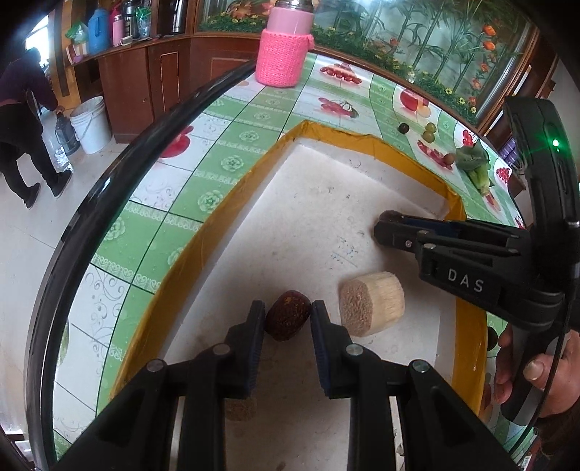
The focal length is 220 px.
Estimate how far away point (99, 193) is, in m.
0.13
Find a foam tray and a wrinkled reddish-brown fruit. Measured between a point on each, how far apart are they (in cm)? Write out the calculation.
Foam tray: pixel (326, 203), depth ~ 18.1 cm
Wrinkled reddish-brown fruit: pixel (288, 314), depth ~ 11.7 cm
Gap in the image plane ~ 8.0 cm
Depth gap = 18.1 - 11.7 = 6.4 cm
Distance = sqrt(gap in the image plane**2 + depth gap**2) = sqrt(8.0**2 + 6.4**2) = 10.2 cm
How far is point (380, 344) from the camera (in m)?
0.13
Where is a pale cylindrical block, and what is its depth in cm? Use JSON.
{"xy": [372, 304], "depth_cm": 11.4}
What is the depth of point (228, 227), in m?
0.13
